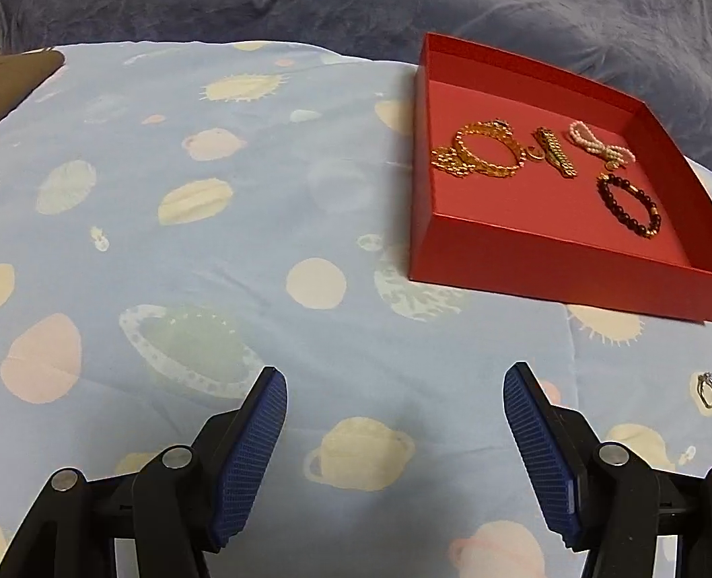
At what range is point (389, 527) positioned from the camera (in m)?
0.145

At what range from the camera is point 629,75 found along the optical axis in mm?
669

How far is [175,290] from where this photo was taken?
0.630 feet

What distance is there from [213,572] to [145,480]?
0.277ft

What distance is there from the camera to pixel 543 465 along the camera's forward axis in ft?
0.254

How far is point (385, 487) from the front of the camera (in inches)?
6.10

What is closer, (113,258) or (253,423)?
(253,423)

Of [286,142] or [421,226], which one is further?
[286,142]

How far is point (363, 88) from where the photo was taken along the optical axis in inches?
12.65

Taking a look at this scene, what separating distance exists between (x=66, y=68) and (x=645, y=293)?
534mm

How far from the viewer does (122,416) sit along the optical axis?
153 millimetres

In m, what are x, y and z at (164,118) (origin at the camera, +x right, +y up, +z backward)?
(-0.145, 0.123, -0.268)

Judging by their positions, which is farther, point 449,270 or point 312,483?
point 449,270

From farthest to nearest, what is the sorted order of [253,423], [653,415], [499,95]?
[499,95]
[653,415]
[253,423]

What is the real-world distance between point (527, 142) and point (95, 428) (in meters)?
0.356

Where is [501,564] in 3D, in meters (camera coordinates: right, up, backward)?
(0.057, -0.115, -0.138)

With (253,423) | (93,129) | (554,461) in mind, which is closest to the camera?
(554,461)

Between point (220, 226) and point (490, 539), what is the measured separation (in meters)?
0.202

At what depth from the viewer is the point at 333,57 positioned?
1.156 feet

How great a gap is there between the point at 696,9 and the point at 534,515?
5.161 ft

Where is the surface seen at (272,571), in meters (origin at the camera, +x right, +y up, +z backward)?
(-0.034, -0.106, -0.129)

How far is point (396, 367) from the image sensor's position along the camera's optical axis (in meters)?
0.188

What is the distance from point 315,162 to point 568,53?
72.0 centimetres
